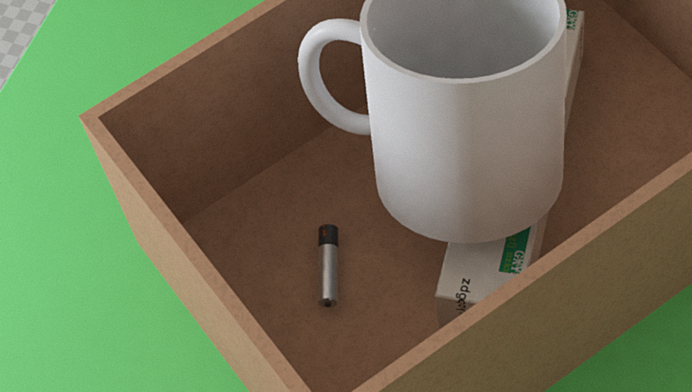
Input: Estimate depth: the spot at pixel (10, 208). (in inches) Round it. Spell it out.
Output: Thirty-one inches
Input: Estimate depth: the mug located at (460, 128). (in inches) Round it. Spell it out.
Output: Twenty-five inches
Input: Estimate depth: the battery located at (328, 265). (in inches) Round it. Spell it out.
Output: Twenty-nine inches
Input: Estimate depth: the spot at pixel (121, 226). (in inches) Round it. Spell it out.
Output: Thirty-one inches
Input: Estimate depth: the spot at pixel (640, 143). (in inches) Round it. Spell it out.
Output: Thirty inches
